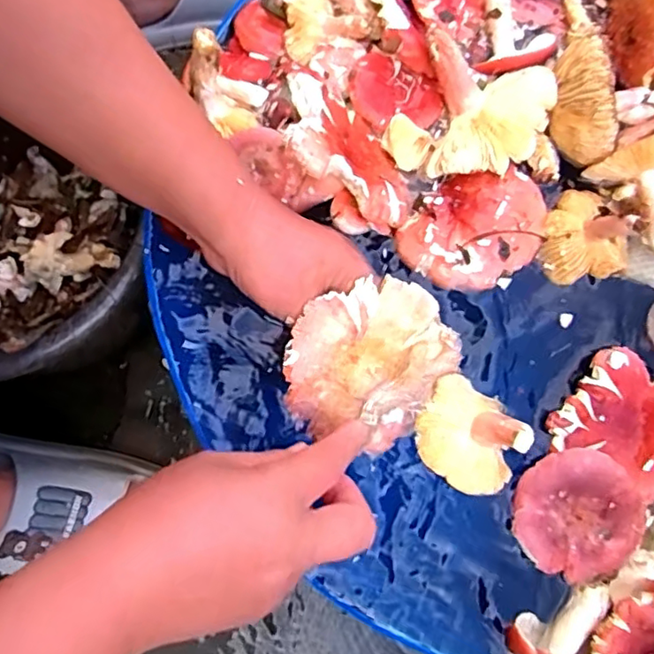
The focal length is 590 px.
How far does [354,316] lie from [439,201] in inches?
3.88

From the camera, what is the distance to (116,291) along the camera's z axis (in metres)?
0.436

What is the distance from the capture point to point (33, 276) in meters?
0.543

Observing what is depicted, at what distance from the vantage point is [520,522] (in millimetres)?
345

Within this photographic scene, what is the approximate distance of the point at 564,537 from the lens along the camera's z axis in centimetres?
34.2

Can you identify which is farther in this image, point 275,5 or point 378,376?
point 275,5

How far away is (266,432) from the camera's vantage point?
360 mm

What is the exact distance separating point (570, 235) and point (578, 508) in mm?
171

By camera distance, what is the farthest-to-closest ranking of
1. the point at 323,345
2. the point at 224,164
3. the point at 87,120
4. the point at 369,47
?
the point at 369,47, the point at 323,345, the point at 224,164, the point at 87,120

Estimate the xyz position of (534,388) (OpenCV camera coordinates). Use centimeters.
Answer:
(13.0, 3.9, 36.9)

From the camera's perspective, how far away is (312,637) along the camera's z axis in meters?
0.520

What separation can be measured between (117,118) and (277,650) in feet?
1.479

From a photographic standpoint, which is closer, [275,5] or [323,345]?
[323,345]

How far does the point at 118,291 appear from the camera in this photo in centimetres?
43.6

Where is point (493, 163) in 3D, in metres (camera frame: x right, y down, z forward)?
(0.108, -0.106, 0.380)

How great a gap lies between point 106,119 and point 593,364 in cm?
31.4

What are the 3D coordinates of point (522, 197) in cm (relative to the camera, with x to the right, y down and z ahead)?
(12.9, -8.6, 38.6)

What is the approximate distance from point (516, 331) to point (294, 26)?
264 mm

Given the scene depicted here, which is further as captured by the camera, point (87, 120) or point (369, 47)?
point (369, 47)

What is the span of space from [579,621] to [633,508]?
0.070 meters

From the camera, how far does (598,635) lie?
319 millimetres

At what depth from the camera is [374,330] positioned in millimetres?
375

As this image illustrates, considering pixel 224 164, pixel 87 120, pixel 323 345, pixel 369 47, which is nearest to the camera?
pixel 87 120
